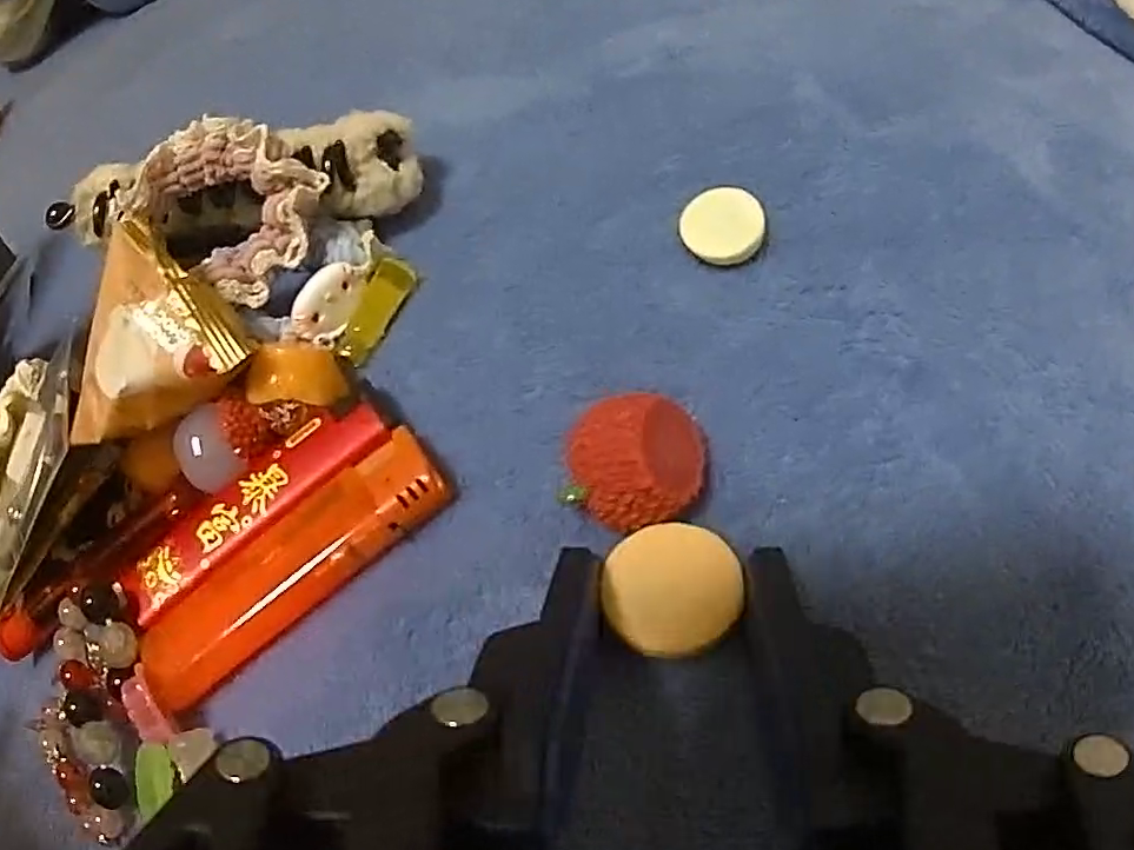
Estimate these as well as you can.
Query: which one closer to camera, the white round disc or the red knitted ball?
Result: the red knitted ball
Query: With the gripper opened to 1 centimetre, will the white round disc fit between the fingers? Reply YES or NO.
Result: NO
Query: How wide must the gripper open to fit around the red knitted ball?
Result: ~2.6 centimetres
Query: Looking at this photo, what's the depth of the blue bed cover?
Result: ~13.6 centimetres
